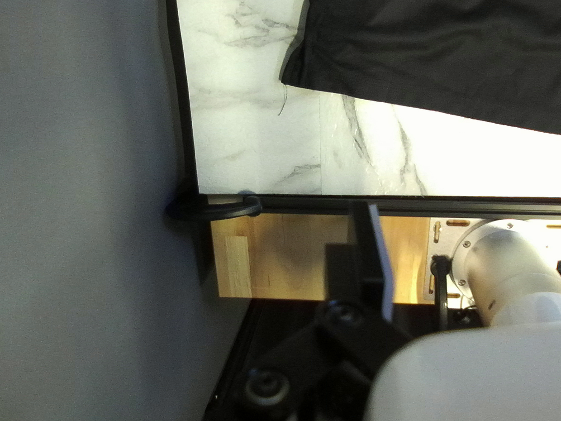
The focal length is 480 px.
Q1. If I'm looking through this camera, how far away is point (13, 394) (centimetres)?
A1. 36.2

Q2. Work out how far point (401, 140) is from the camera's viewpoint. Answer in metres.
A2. 0.577

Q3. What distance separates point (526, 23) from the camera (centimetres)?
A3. 50.6

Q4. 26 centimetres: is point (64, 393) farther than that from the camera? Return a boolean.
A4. True

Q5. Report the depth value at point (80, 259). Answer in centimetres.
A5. 44.0

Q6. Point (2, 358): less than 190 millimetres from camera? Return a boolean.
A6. False

